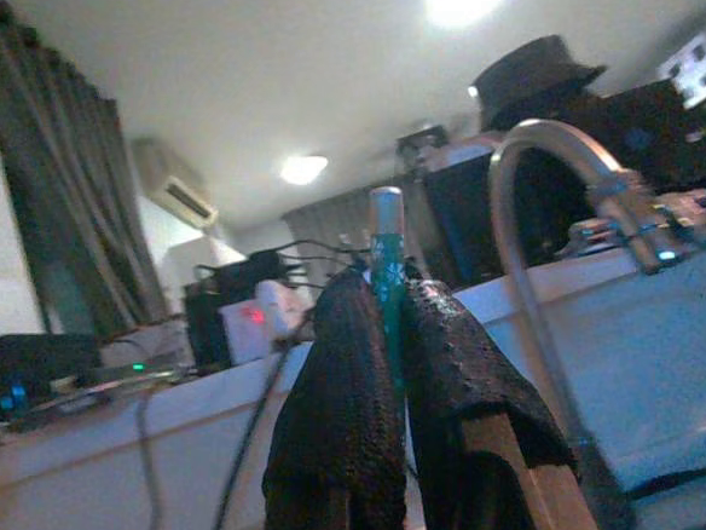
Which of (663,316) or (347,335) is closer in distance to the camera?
(347,335)

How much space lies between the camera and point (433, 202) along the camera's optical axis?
22.97 inches

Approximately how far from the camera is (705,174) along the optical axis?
518 mm

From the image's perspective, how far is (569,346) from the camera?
0.45 meters

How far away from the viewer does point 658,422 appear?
1.483 feet

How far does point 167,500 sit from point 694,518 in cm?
44.4

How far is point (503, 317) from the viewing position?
1.455 ft

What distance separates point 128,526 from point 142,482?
0.132 ft

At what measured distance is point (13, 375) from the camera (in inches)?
19.83

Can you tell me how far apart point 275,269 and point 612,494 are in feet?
1.16

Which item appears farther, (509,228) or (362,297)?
(509,228)

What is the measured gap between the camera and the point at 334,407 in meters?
0.06

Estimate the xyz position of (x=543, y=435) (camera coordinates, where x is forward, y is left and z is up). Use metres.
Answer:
(0.061, -0.024, -0.021)

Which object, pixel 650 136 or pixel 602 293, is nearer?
pixel 602 293

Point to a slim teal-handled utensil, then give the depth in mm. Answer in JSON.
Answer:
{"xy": [386, 257], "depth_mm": 96}

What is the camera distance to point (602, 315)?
0.45m

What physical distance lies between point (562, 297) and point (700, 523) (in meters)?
0.20

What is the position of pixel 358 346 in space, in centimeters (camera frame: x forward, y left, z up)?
(7.2, -0.1, -1.2)
